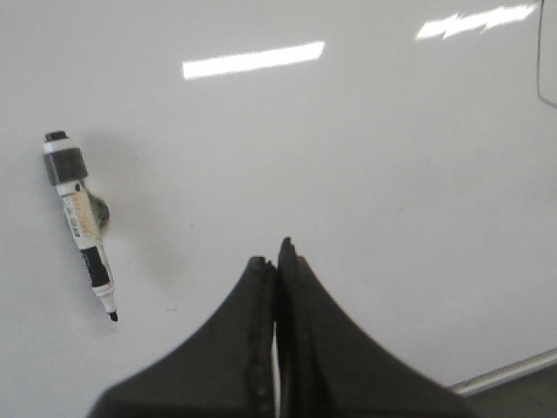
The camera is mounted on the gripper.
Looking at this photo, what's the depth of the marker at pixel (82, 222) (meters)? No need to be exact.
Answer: 0.29 meters.
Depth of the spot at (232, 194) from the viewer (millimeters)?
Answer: 344 millimeters.
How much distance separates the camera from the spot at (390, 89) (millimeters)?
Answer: 360 millimeters.
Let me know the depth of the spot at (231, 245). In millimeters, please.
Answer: 352 millimeters.
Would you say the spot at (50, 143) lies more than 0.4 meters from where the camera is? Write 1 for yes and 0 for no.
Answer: 0
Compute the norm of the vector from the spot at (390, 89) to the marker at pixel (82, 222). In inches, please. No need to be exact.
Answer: 10 inches.
